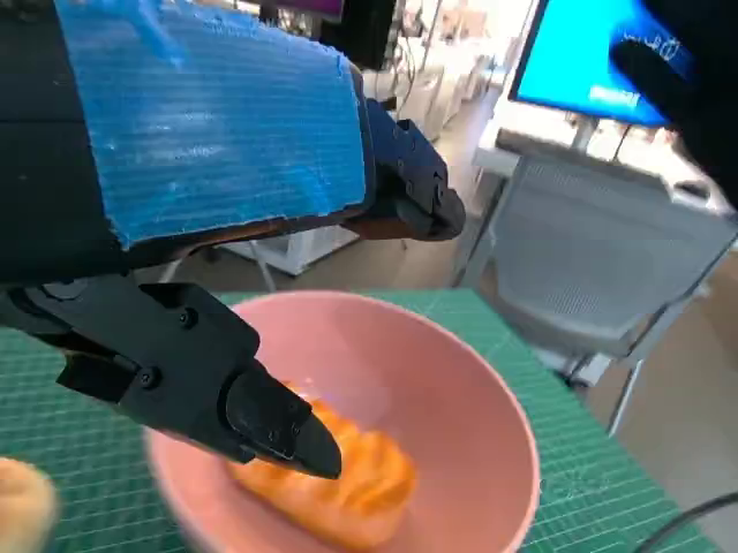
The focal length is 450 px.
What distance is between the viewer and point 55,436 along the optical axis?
0.279 m

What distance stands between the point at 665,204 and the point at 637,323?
0.975 ft

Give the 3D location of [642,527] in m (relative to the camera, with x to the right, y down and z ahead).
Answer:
(0.196, 0.177, 0.319)

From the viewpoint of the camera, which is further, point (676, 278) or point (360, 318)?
point (676, 278)

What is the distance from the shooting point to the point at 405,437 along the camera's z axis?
318 mm

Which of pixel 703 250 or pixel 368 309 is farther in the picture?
pixel 703 250

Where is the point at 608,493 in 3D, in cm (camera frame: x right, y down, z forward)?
(18.2, 16.2, 33.8)

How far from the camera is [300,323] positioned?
1.041 ft

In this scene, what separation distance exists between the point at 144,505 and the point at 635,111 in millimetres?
1336

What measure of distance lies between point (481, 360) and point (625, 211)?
0.802 m

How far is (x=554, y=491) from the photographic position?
12.96 inches

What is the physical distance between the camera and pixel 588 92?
3.711ft

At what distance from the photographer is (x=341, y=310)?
0.328 m

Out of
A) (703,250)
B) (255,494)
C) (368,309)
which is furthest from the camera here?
(703,250)

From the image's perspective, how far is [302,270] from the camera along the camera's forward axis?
161.1 cm

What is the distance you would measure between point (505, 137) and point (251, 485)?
1069 millimetres

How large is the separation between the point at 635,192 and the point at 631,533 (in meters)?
0.772

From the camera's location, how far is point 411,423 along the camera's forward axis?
0.321 meters

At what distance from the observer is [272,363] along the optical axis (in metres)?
0.307

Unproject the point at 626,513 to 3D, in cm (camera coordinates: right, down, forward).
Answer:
(18.9, 17.1, 32.6)

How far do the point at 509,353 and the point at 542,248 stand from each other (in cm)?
61.8

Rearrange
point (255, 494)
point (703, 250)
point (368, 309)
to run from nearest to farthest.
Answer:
1. point (255, 494)
2. point (368, 309)
3. point (703, 250)
